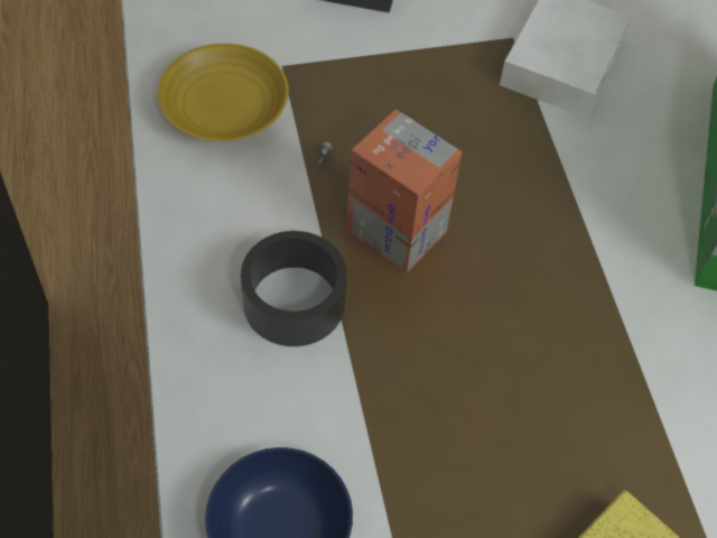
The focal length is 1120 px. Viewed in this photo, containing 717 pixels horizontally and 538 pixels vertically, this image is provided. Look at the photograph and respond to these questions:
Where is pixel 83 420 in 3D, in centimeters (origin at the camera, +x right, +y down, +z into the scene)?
(-43.1, 23.8, 175.6)

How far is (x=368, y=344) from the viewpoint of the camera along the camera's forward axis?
1006mm

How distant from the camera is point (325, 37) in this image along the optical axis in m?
1.210

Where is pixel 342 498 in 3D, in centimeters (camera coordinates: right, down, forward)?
(-1.3, 18.4, 89.8)

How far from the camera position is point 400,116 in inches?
39.03

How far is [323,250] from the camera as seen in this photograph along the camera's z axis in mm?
1005

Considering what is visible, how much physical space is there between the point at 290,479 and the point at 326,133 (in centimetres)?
37.9

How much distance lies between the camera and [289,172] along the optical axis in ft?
3.637

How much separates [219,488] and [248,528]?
4.3cm

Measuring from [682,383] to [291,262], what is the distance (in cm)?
37.2

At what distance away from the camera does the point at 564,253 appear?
3.508 feet

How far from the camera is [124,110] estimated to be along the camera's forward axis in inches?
82.79

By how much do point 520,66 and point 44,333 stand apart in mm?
974

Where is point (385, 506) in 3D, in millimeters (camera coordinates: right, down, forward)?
(23, 196, 924)

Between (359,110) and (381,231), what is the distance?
183 millimetres

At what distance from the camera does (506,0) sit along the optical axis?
1.254 m

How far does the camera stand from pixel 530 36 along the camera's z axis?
1.171 m
